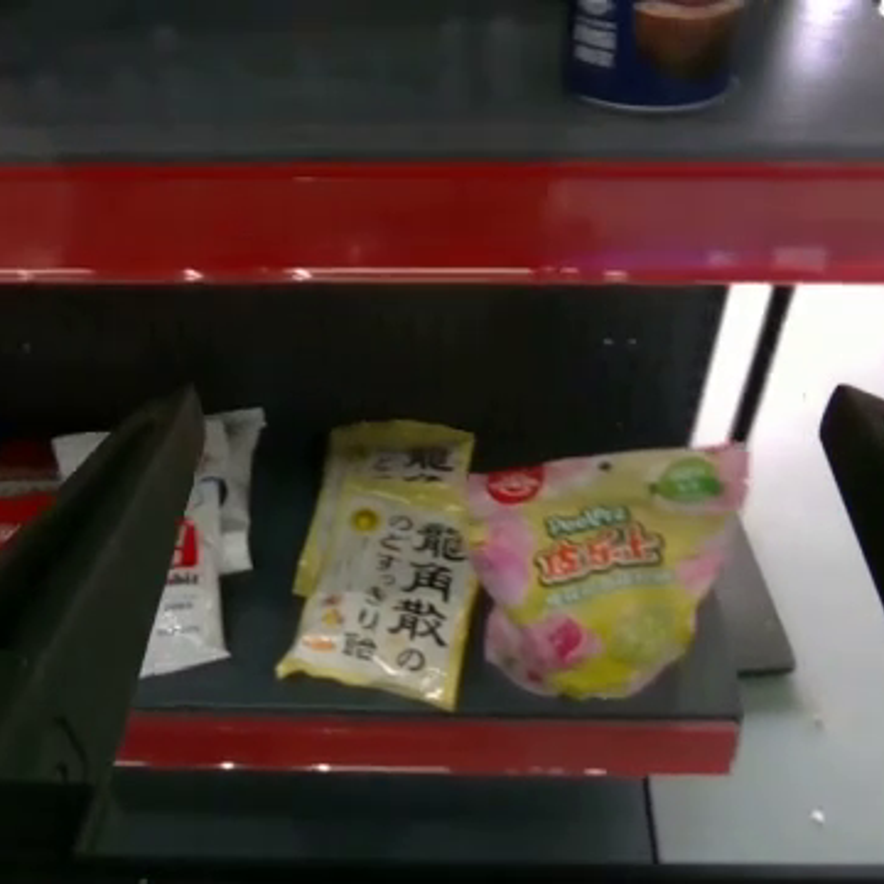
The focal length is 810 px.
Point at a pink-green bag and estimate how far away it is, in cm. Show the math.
Location: (610, 570)
Opposite edges: (483, 585), (721, 568)
Size in the image = √((721 − 483)² + (585 − 568)²) = 239 px
Actual size ≈ 15.5 cm
Depth = focal length × actual size ÷ size in the image = 810 × 15.5 ÷ 239 = 52.5 cm
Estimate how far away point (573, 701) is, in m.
0.58
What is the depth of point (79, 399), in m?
0.77
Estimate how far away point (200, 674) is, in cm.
60.2
